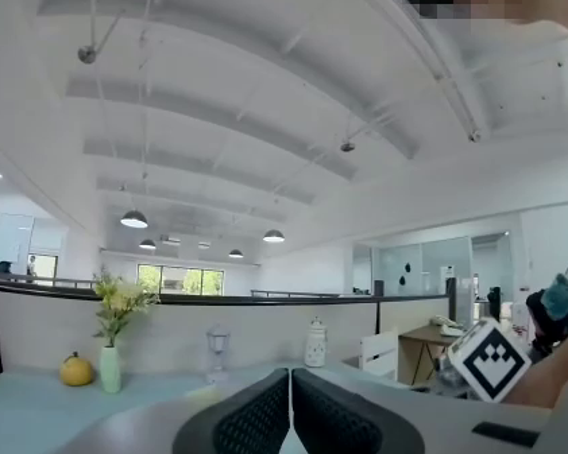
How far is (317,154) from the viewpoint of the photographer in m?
4.16

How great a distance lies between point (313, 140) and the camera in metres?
3.85

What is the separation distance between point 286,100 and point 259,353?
3368 millimetres

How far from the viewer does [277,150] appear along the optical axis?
405.6 centimetres

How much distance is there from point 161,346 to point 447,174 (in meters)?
4.37

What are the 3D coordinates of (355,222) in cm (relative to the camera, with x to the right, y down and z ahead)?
(160.5, -12.3, 449.2)

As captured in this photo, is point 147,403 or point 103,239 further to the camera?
point 103,239

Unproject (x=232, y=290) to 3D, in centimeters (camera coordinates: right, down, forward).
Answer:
(-138.0, 165.8, 513.5)

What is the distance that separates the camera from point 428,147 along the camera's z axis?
335.4 cm

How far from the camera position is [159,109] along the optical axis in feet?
8.98

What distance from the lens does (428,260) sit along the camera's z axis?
4.38 m

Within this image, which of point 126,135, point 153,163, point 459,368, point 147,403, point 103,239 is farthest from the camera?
point 103,239

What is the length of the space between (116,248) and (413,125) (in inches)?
289.99

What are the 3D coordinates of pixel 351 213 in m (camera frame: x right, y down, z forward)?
(1.563, -0.344, 4.670)

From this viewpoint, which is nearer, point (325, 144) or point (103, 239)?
point (325, 144)

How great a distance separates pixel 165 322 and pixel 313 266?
16.031ft

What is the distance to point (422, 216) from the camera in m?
3.26

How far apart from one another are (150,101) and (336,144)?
125.86 inches

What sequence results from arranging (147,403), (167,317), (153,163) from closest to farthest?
1. (147,403)
2. (167,317)
3. (153,163)

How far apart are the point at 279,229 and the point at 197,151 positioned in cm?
350.4

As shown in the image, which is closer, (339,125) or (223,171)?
(339,125)

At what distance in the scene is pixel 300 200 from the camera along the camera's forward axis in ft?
18.21

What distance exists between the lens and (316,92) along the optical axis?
2.49 m
